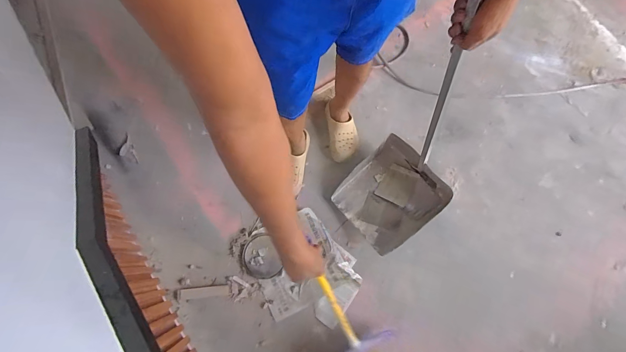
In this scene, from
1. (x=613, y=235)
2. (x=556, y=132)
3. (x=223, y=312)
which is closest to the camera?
(x=223, y=312)

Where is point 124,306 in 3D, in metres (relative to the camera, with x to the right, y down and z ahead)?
(-0.415, 0.287, 0.677)

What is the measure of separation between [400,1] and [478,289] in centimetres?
102.8

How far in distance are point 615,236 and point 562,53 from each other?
0.874 metres

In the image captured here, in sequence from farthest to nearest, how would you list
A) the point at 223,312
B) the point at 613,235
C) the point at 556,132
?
the point at 556,132, the point at 613,235, the point at 223,312

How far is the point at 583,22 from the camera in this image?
1538 mm

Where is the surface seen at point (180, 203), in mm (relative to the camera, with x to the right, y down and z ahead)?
(-503, 104, 1167)

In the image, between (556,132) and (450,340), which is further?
(556,132)

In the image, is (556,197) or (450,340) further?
(556,197)

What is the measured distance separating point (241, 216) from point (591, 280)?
136.0 centimetres

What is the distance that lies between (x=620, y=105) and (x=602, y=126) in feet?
0.453

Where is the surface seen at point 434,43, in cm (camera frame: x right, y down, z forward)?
(58.6, -63.9, 147.7)

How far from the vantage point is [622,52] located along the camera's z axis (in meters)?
1.475

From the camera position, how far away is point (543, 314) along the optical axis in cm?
113.9

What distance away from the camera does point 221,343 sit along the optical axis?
3.245 feet

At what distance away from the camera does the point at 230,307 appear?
1050 millimetres

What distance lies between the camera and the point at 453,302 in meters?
1.124

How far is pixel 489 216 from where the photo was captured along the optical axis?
120.2cm

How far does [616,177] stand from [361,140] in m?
1.118

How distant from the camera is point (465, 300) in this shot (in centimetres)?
113.0

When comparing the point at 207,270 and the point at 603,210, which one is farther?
the point at 603,210

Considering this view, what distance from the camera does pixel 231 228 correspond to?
3.647 ft

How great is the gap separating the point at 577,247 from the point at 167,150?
1.667m
